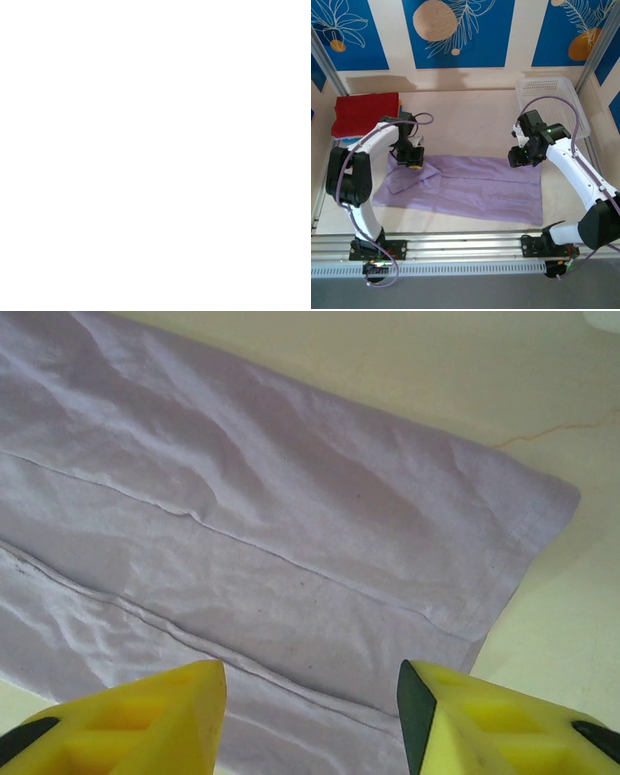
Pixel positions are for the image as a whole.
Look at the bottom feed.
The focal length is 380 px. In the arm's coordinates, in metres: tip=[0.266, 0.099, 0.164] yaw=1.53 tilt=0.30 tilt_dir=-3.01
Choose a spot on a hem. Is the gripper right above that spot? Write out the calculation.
Hem: at (523, 538)
Where the gripper would land: (326, 557)
Offset right in the picture: about 0.119 m
Offset up in the picture: about 0.014 m
Picture right, in the arm's axes = (cos(yaw), sin(yaw)) = (cos(1.53), sin(1.53)) = (0.041, 0.999)
Picture up, in the arm's axes = (-sin(yaw), cos(yaw)) = (-0.999, 0.041)
Move = offset right * picture right + offset up * picture up = 0.119 * (0.041, 0.999) + 0.014 * (-0.999, 0.041) = (-0.009, 0.119) m
Target = tip + move = (0.266, 0.099) + (-0.009, 0.119) = (0.257, 0.218) m
Length of the move = sqrt((-0.009)^2 + 0.119^2) = 0.119 m
Lined up (within 0.02 m)? 0.119 >= 0.02, so no
